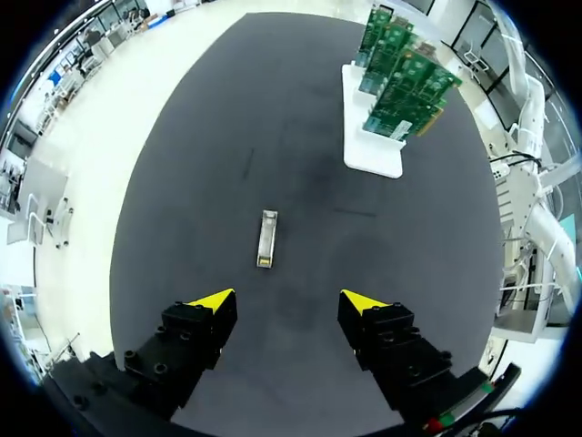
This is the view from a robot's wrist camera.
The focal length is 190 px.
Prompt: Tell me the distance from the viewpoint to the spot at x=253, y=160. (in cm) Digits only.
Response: 21.5

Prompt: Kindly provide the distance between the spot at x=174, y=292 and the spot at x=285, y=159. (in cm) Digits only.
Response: 20.4

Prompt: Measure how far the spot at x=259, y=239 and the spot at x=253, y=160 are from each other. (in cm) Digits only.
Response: 9.4

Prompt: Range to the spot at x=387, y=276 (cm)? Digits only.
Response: 19.4

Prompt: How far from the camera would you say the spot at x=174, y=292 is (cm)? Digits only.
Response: 17.9

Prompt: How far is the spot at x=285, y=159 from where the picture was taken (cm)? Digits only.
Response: 21.7

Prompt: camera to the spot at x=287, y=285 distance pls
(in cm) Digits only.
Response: 18.8

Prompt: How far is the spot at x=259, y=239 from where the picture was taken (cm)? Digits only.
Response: 19.7

